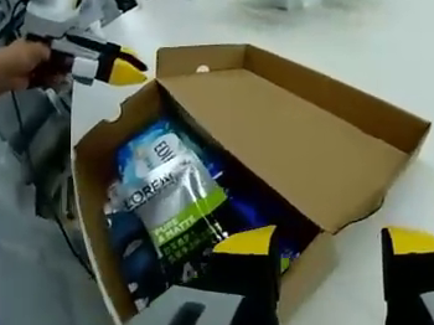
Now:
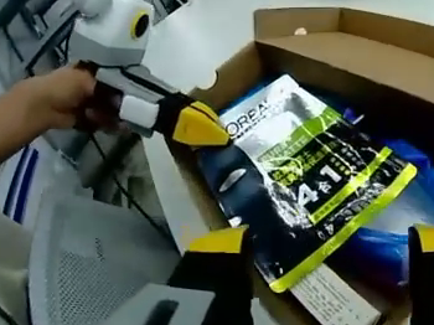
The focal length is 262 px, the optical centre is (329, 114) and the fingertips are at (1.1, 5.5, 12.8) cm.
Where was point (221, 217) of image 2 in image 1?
[106, 245]
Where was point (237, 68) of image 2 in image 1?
[138, 104]
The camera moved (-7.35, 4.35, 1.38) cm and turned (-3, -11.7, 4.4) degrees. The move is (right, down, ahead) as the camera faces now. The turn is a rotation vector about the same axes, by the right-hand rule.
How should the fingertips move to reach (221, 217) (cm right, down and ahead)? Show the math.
In image 1: (106, 245)
Lens distortion: too large to triangulate
Depth by eye ≈ 17.6 cm
Right of the camera ≈ -8.3 cm
Down from the camera ≈ 7.8 cm
Offset = (right, down, depth) - fingertips = (-8.3, 7.8, 17.6) - (1.1, 5.5, 12.8) = (-9.4, 2.3, 4.8) cm
Between the fingers? no
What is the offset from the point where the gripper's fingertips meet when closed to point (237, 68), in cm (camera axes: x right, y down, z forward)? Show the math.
In image 1: (138, 104)
Lens distortion: too large to triangulate
Depth by eye ≈ 29.8 cm
Right of the camera ≈ -11.1 cm
Down from the camera ≈ -5.5 cm
Offset = (right, down, depth) - fingertips = (-11.1, -5.5, 29.8) - (1.1, 5.5, 12.8) = (-12.2, -11.0, 17.0) cm
Between the fingers? no
